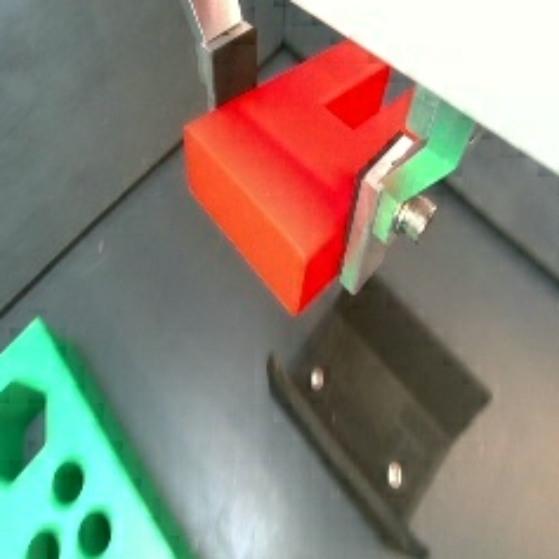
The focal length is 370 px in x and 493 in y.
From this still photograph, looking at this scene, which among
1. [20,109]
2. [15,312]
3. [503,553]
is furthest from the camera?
[15,312]

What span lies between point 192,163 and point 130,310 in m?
0.213

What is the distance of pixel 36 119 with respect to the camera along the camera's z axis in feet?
1.014

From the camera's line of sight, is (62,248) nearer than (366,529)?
No

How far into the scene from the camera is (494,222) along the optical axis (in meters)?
0.340

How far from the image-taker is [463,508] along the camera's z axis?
0.272 metres

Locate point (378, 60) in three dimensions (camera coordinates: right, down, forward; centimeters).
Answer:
(4.9, -8.2, 18.3)

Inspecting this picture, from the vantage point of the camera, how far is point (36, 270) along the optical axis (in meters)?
0.329

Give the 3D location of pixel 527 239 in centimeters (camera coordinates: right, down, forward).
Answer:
(21.7, -2.6, 32.8)

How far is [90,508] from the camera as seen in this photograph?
228mm

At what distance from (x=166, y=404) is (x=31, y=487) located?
0.321 ft

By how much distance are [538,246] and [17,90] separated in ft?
1.497

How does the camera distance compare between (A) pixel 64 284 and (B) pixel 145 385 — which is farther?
(A) pixel 64 284

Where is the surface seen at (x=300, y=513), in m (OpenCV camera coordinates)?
(0.015, 0.129, 0.272)

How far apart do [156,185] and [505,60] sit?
0.350 meters

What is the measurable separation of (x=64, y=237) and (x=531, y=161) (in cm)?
41.9

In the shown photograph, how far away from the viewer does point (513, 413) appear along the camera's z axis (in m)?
0.293

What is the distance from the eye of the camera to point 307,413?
0.780ft

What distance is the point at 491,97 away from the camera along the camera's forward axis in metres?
0.064

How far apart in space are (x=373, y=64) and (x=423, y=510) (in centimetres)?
23.2

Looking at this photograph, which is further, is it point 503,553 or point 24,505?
point 503,553

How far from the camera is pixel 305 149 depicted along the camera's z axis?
0.139 m

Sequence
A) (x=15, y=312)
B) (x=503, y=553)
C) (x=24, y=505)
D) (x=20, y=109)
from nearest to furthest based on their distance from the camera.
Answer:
1. (x=24, y=505)
2. (x=503, y=553)
3. (x=20, y=109)
4. (x=15, y=312)
